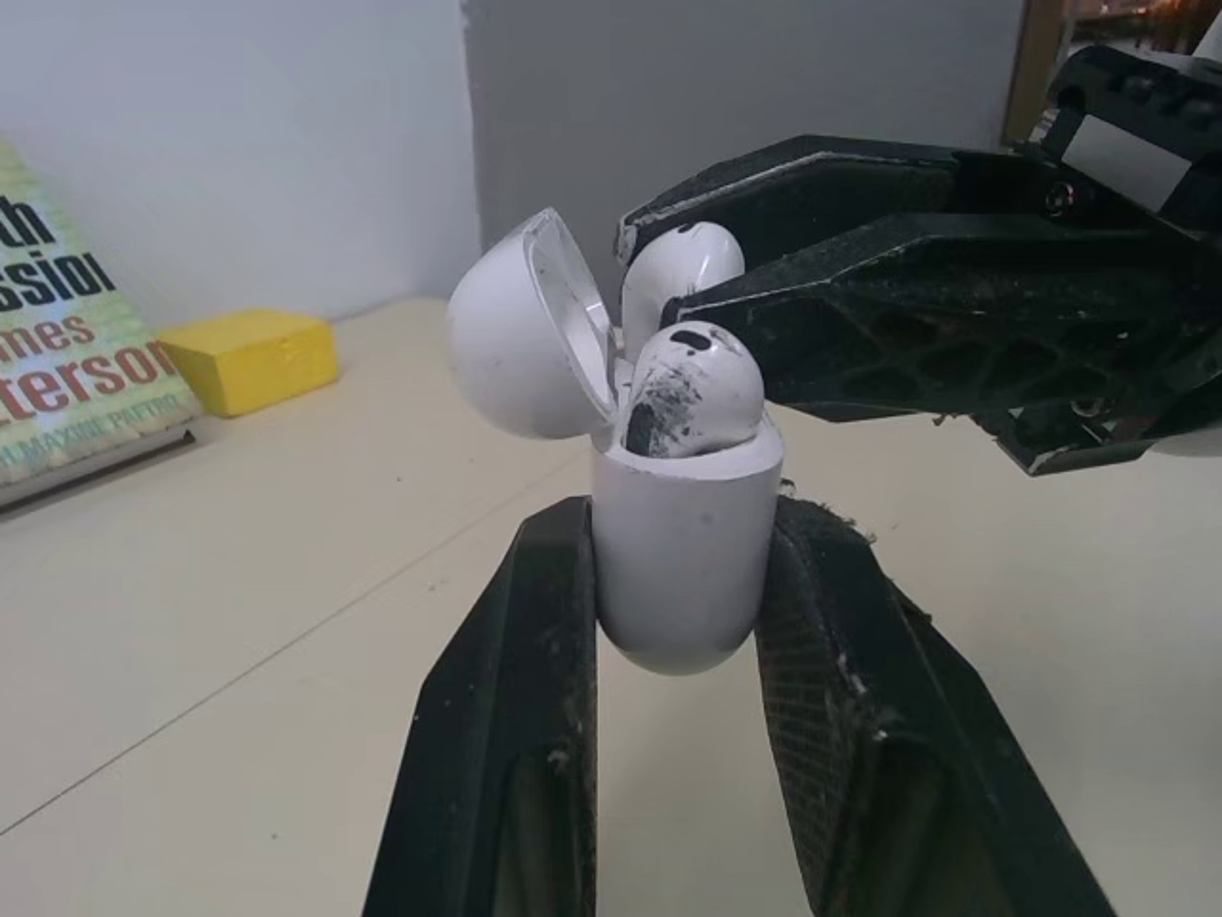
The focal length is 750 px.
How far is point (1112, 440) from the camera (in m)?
0.119
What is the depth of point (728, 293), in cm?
9.0
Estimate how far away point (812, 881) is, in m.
0.071
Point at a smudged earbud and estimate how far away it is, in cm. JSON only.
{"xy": [692, 394], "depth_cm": 7.3}
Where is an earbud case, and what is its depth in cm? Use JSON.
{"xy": [684, 556], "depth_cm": 7.5}
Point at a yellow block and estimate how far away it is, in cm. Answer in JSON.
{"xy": [249, 356], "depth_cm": 52.8}
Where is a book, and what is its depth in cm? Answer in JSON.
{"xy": [77, 363], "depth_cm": 45.2}
